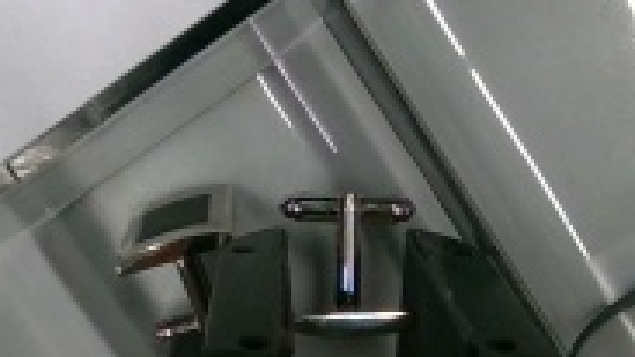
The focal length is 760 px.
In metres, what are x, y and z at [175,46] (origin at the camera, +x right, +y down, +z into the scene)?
(-0.013, -0.011, 0.067)

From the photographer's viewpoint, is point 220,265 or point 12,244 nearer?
point 220,265

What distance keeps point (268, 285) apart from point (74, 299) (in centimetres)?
4.5

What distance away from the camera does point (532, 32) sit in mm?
110

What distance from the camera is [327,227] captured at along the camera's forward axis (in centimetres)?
11.2

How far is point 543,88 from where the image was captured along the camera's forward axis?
111 millimetres

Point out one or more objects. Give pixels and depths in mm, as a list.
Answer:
- silver cufflink (345, 317): 91 mm

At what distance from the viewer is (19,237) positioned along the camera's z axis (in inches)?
4.46

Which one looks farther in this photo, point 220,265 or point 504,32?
point 504,32

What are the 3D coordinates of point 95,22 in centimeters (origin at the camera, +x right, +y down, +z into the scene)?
(-3.2, -2.2, 11.1)

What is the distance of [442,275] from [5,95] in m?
0.070

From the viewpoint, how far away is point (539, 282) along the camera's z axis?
0.374ft

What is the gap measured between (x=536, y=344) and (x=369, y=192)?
1.74 inches

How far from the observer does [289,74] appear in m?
0.111

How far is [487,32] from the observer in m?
0.110

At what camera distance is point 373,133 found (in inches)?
4.39
